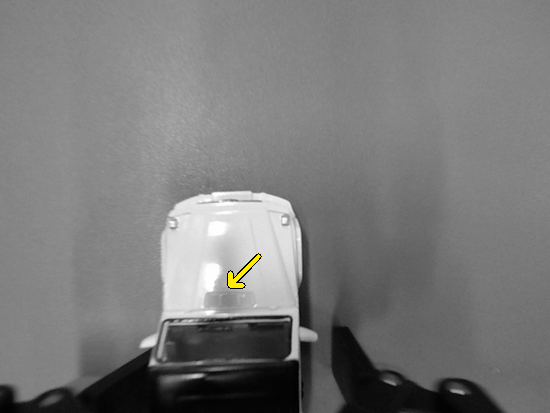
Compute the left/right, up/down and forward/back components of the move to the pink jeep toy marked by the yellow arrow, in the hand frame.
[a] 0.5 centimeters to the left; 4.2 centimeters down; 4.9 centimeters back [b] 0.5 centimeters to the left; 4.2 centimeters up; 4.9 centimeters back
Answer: b
